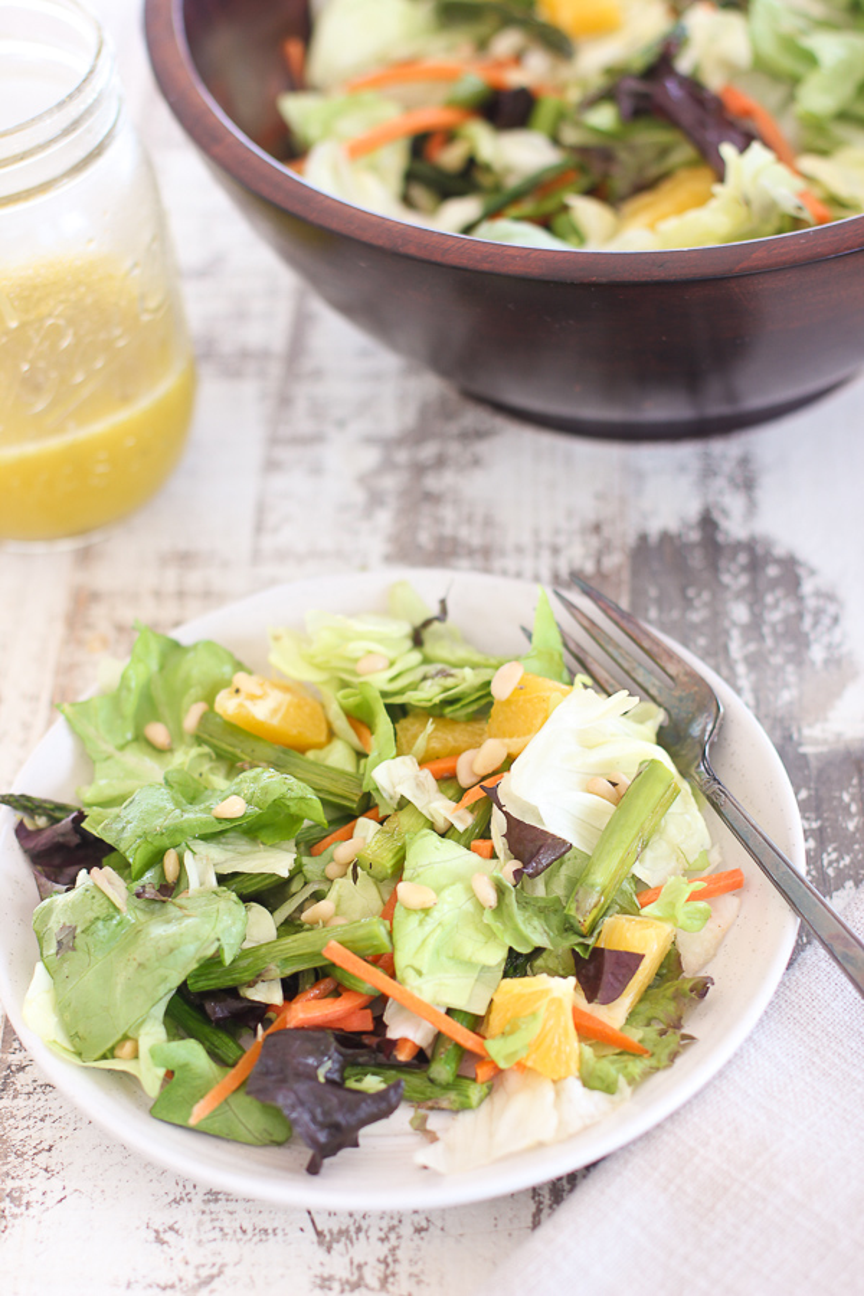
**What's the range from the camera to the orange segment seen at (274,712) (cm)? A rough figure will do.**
49

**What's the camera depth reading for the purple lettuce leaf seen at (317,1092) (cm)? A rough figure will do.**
41

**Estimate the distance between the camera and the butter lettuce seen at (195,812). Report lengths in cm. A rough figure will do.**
45

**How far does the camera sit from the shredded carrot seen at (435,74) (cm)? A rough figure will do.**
63

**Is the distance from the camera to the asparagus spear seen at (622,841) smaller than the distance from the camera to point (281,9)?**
Yes.

